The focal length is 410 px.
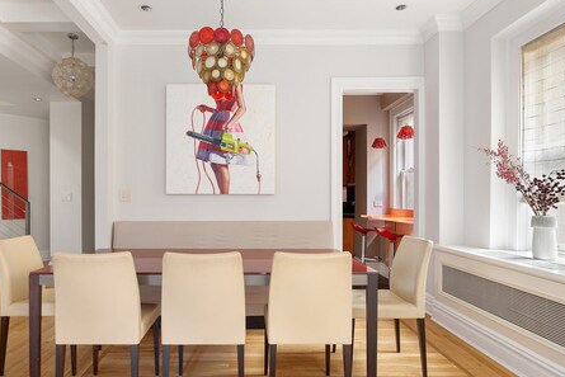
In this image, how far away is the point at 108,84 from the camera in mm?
3752

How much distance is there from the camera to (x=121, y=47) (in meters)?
3.94

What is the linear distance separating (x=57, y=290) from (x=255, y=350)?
158cm

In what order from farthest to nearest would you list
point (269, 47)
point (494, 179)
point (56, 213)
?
point (56, 213) → point (269, 47) → point (494, 179)

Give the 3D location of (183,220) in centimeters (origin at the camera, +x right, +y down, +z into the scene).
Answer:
(-98, 31, 392)

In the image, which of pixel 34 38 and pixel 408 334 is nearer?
pixel 408 334

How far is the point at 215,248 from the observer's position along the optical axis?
12.3 feet

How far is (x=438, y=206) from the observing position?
3818mm

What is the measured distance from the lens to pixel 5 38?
386 centimetres

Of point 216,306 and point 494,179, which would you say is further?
point 494,179

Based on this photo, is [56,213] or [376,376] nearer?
[376,376]

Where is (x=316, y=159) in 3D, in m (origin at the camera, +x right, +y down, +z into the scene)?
(0.33, -0.28, 4.06)

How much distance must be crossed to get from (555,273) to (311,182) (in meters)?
2.15

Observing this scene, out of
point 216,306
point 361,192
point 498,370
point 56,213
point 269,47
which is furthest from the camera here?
point 361,192

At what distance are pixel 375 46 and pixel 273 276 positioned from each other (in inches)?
115

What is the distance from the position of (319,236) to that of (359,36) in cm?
200

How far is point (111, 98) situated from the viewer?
12.4 feet

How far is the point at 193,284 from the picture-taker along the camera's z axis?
6.67 ft

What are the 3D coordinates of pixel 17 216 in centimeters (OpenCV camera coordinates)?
(-446, 47, 652)

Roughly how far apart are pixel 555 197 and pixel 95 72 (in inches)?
153

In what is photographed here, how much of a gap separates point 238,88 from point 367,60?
1.32 m

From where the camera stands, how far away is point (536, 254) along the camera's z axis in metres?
2.81

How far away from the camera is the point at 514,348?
2.73 meters
